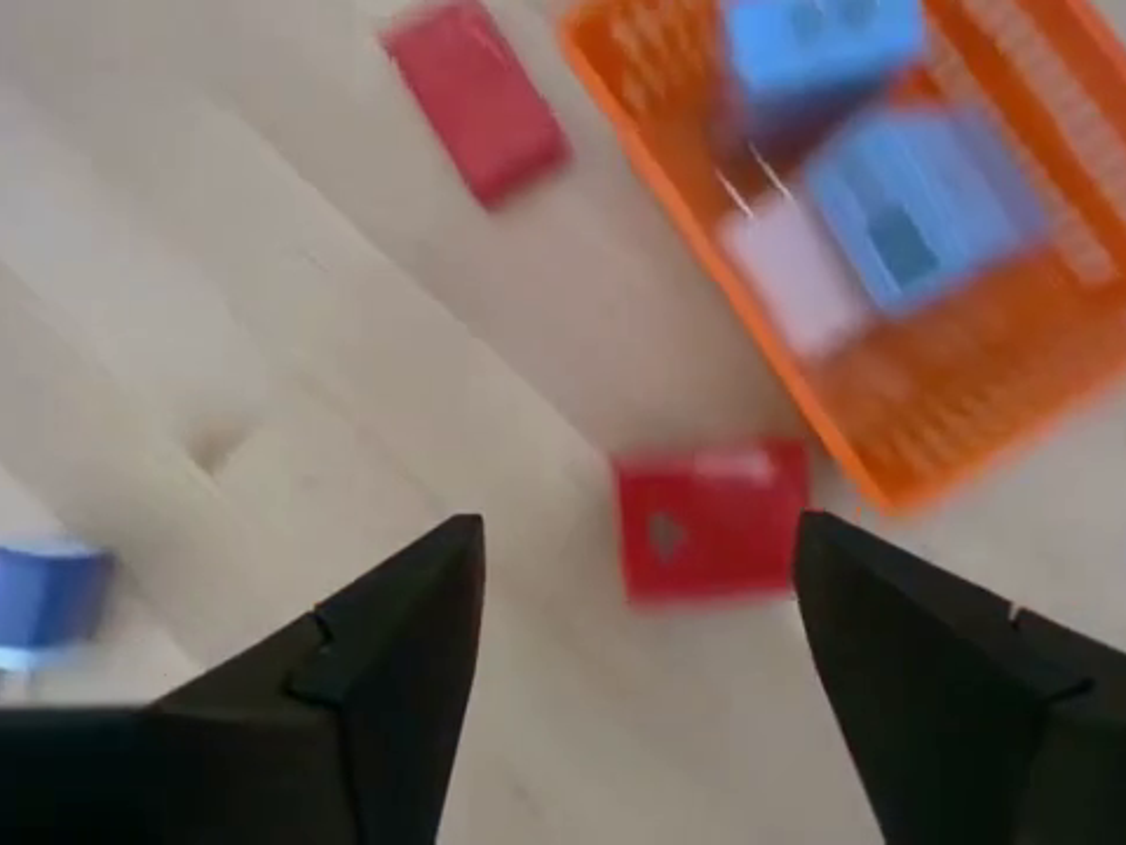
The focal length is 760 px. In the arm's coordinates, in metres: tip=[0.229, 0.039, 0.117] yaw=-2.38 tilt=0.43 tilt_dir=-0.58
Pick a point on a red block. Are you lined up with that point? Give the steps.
Red block: at (709, 522)
Where the gripper would land: (653, 507)
Offset right in the picture ≈ 0.015 m
Offset up in the picture ≈ -0.005 m
Picture right, in the arm's axes = (cos(yaw), sin(yaw)) = (cos(-2.38), sin(-2.38)) = (-0.724, -0.690)
Picture up, in the arm's axes = (-sin(yaw), cos(yaw)) = (0.690, -0.724)
Move = offset right * picture right + offset up * picture up = 0.015 * (-0.724, -0.690) + (-0.005) * (0.690, -0.724) = (-0.014, -0.007) m
New position = tip + move = (0.229, 0.039) + (-0.014, -0.007) = (0.215, 0.032) m
Distance to move = sqrt((-0.014)^2 + (-0.007)^2) = 0.016 m
Lined up (within 0.02 m)? 0.016 < 0.02, so yes
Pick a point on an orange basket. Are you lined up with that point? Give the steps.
Orange basket: at (932, 224)
Where the gripper would land: (653, 507)
Offset right in the picture ≈ 0.070 m
Offset up in the picture ≈ 0.072 m
Picture right, in the arm's axes = (cos(yaw), sin(yaw)) = (cos(-2.38), sin(-2.38)) = (-0.724, -0.690)
Picture up, in the arm's axes = (-sin(yaw), cos(yaw)) = (0.690, -0.724)
Move = offset right * picture right + offset up * picture up = 0.070 * (-0.724, -0.690) + 0.072 * (0.690, -0.724) = (-0.001, -0.100) m
New position = tip + move = (0.229, 0.039) + (-0.001, -0.100) = (0.228, -0.061) m
Distance to move = sqrt((-0.001)^2 + (-0.100)^2) = 0.100 m
Lined up (within 0.02 m)? 0.100 >= 0.02, so no
